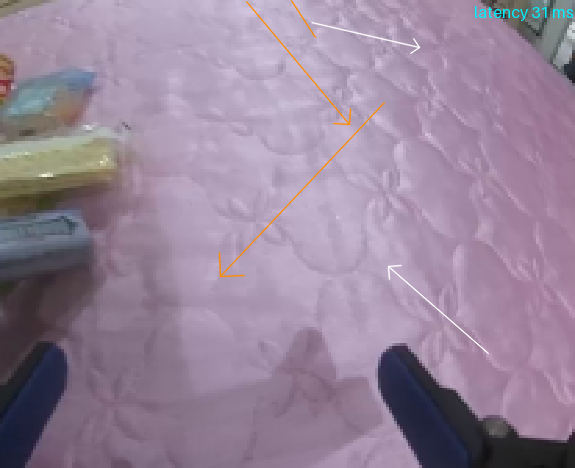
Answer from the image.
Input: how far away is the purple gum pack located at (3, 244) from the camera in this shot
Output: Somewhere near 116 millimeters.
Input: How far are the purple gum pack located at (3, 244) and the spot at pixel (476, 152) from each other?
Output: Straight line: 277 millimeters.
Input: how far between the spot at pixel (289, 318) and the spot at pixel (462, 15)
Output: That's roughly 422 millimeters.
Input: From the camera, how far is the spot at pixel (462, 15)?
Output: Around 365 millimeters.
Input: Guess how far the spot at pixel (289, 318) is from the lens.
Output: Maybe 157 millimeters.
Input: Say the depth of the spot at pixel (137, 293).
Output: 148 millimeters or so.
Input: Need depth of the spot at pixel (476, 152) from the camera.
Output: It's 236 millimeters away.
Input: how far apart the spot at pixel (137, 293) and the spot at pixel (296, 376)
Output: Around 74 millimeters, point to point.
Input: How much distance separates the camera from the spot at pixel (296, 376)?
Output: Close to 144 millimeters.
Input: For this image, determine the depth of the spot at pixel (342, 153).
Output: Maybe 211 millimeters.
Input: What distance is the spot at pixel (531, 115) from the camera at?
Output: Maybe 280 millimeters.
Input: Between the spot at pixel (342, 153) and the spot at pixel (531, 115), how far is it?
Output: Looks like 215 millimeters.
